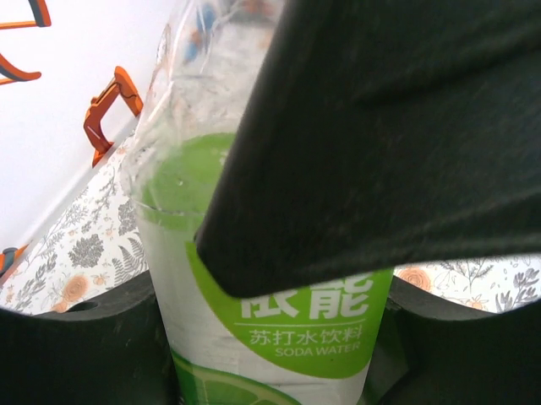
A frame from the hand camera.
1. For my depth test, please say which of pixel (x=506, y=158) and pixel (x=450, y=305) is the farther object.
pixel (x=450, y=305)
2. Tell me the distance between the camera and pixel (x=325, y=388). Answer in cm. No need to be exact. Number only.
8
3. Is pixel (x=61, y=194) at a shallower depth than pixel (x=232, y=361)? Reply YES or NO.
NO
